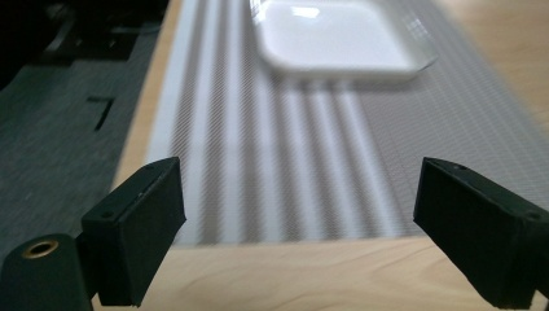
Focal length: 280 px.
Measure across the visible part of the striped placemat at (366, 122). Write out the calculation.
Real span ~ 29.4 cm
Edges: (156, 122), (532, 122)
Span in the image = 532 - 156 = 376 px
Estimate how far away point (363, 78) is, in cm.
23.1
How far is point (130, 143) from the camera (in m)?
0.181
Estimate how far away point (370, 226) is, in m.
0.163
